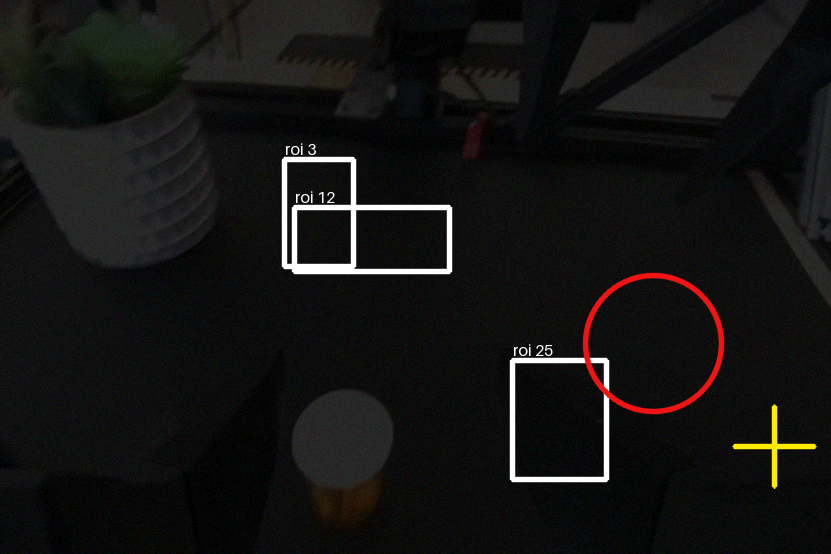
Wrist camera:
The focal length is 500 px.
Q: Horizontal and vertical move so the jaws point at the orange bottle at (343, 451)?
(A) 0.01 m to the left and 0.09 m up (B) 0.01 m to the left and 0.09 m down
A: B
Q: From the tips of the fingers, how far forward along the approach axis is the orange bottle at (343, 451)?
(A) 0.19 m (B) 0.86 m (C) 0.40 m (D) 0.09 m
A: D
